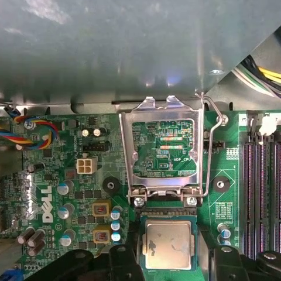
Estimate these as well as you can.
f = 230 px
**Question:** What depth would a depth sensor at the camera report for the green motherboard at (x=71, y=193)? Give it in m. A rough figure will do. Leave out the unit.
**Answer:** 0.16

**Question:** please estimate depth for the cpu at (x=169, y=245)
Give it in m. A rough figure will do. Leave out the unit.
**Answer:** 0.15

**Question:** Given 0.1 meters, is the spot at (x=99, y=138) nearer the camera than that?
**Answer:** no

**Question:** Say the depth of the grey metal wall at (x=112, y=52). Give it in m. A rough figure will do. Leave out the unit.
**Answer:** 0.07

**Question:** What margin of depth does the spot at (x=270, y=69) have over the spot at (x=231, y=57)? Give it in m. A rough figure will do. Leave out the unit.
**Answer:** 0.09

**Question:** What depth does the camera see the spot at (x=26, y=98) at? Give it in m. A rough figure will do. Leave out the unit.
**Answer:** 0.14

**Question:** What distance separates the spot at (x=30, y=159) from the camera? Give it in m. A rough figure will do. Leave out the unit.
**Answer:** 0.17

